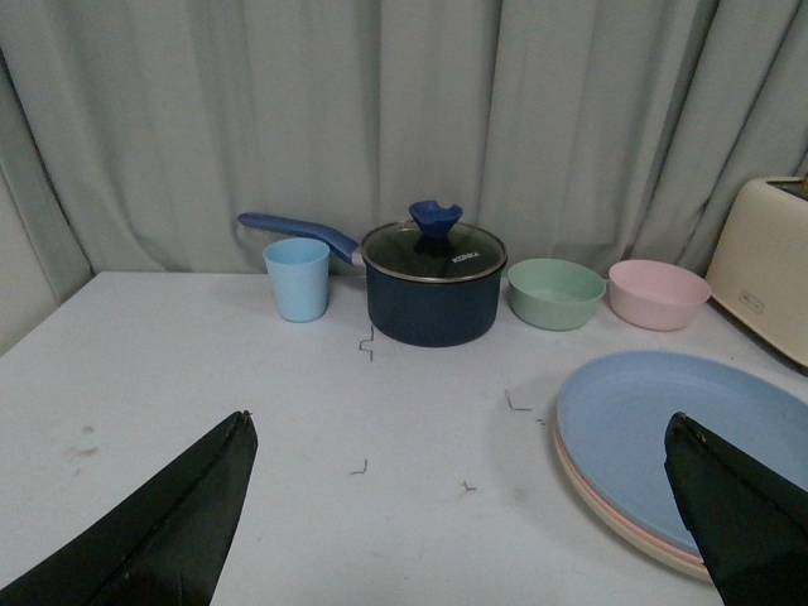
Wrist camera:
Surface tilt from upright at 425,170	7°
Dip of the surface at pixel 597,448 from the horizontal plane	9°
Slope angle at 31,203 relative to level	89°
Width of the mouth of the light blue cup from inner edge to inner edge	65 mm
